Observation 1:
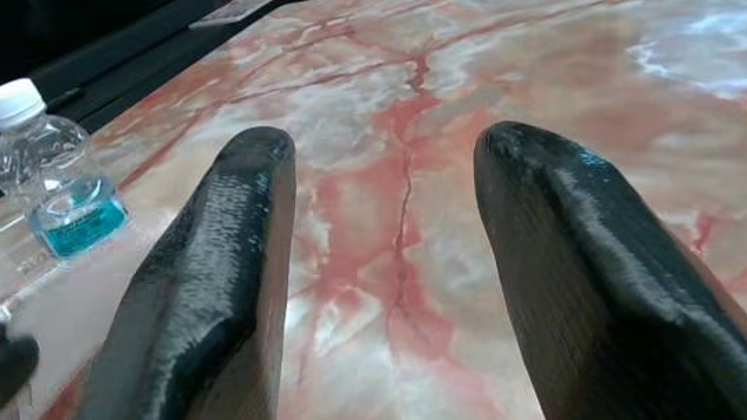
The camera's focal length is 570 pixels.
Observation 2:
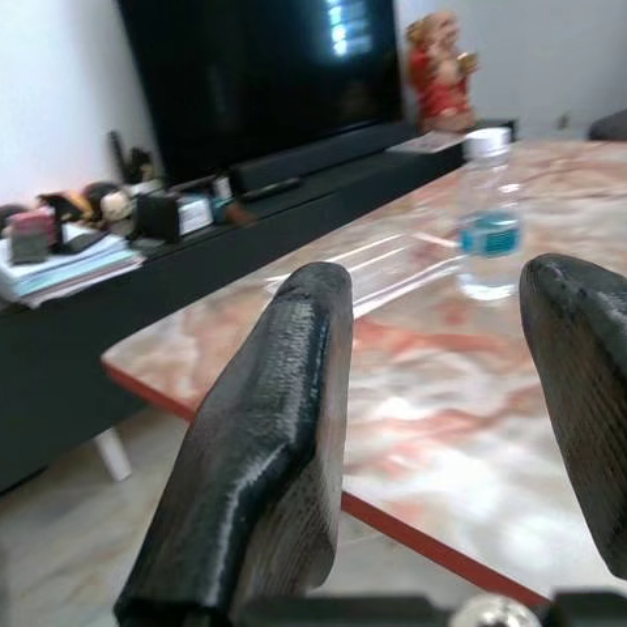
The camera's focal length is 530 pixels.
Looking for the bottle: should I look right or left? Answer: right
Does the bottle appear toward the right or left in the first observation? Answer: left
